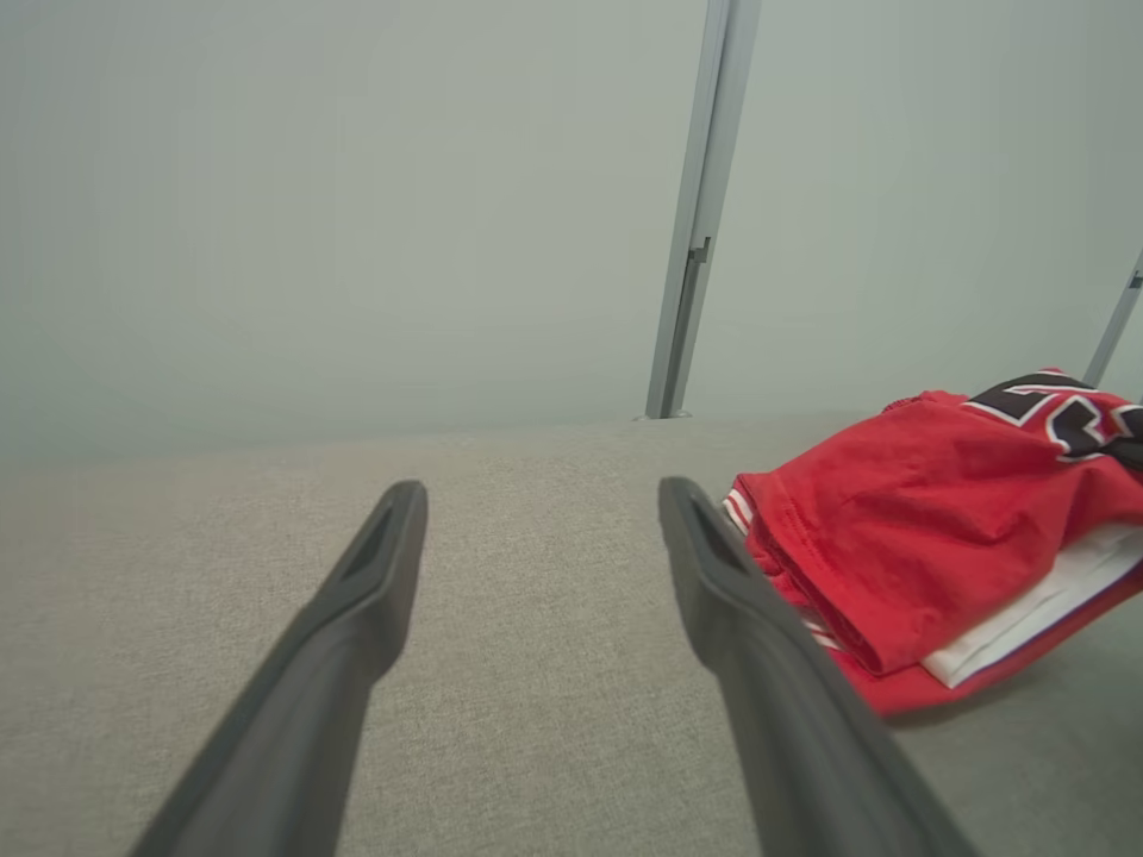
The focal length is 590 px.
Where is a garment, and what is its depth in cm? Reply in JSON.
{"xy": [957, 510], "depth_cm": 26.1}
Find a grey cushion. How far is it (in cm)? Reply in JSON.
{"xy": [42, 614], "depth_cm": 26.2}
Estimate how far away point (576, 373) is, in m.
0.82
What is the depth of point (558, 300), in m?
0.77
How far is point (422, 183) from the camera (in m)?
0.65
